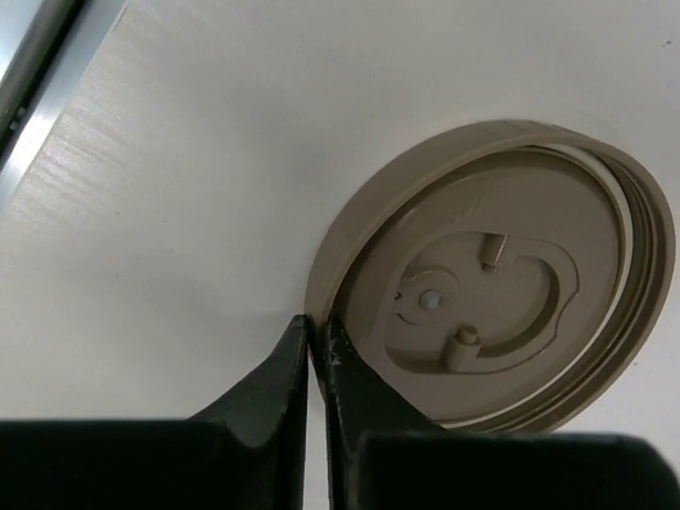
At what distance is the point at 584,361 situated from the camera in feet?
0.582

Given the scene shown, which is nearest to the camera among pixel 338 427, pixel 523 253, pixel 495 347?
pixel 338 427

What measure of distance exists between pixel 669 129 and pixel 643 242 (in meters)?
0.035

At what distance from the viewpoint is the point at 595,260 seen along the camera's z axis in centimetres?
15.9

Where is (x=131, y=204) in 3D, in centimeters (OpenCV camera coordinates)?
(-5.2, -1.2, 12.4)

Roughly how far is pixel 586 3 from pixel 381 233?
0.080 metres

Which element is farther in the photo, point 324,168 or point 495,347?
point 495,347

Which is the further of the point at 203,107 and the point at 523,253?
the point at 523,253

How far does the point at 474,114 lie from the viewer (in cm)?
13.7

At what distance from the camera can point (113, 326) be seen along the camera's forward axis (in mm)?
137

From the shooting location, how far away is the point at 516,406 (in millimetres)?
182

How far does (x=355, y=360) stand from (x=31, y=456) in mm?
80

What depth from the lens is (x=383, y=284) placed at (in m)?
0.144

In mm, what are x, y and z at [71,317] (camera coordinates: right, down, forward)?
(-72, 17, 133)

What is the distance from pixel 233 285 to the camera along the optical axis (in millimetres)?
141

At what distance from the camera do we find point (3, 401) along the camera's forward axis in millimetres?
139

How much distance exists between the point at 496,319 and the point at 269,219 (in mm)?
83

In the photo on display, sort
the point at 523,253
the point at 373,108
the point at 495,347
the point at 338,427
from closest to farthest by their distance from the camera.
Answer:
the point at 338,427 < the point at 373,108 < the point at 523,253 < the point at 495,347

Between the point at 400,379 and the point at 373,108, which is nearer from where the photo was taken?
the point at 373,108

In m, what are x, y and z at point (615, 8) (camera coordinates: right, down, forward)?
(0.072, -0.065, 0.133)

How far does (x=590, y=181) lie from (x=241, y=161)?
0.099 meters

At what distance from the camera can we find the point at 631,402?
215 mm

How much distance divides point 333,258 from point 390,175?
0.088ft
